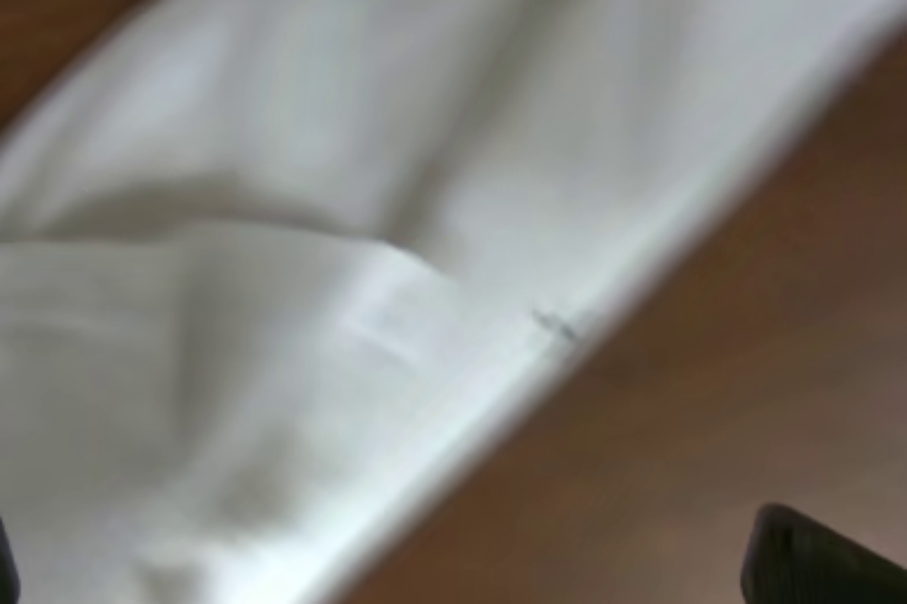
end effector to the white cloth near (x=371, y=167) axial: 116 mm.
